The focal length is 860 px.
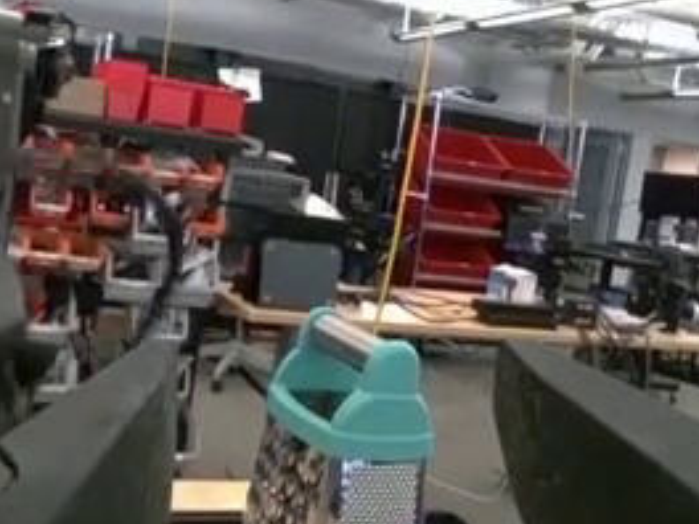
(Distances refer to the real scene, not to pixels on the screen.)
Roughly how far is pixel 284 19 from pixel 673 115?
262.8 centimetres

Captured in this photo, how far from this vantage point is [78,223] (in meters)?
2.233

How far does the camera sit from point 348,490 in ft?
1.686

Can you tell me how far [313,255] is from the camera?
239.8 cm

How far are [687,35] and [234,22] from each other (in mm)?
2945

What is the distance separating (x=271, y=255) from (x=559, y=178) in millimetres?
3541

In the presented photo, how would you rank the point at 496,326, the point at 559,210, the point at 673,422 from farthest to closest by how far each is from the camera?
the point at 559,210
the point at 496,326
the point at 673,422

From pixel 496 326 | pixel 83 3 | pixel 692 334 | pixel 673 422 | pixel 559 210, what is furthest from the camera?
pixel 559 210

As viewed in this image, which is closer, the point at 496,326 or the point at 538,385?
the point at 538,385

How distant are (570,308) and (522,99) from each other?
9.826ft

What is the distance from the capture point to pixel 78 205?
7.337 ft

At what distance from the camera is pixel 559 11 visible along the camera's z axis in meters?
5.432

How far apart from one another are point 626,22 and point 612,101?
0.512 metres

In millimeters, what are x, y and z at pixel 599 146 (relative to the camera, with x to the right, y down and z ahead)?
(1604, -756, 5732)

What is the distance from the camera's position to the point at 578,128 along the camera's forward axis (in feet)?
18.589

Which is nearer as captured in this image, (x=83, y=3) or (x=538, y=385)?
(x=538, y=385)

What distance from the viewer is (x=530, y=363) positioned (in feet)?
0.322

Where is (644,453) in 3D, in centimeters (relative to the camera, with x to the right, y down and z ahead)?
(2.5, 1.6, 7.7)

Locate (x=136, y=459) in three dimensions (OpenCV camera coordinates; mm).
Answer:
(-20, 19, 80)

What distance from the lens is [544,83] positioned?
224.33 inches

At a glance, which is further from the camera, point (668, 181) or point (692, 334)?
point (668, 181)

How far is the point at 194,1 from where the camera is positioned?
5.187 metres

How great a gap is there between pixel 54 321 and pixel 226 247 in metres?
0.532
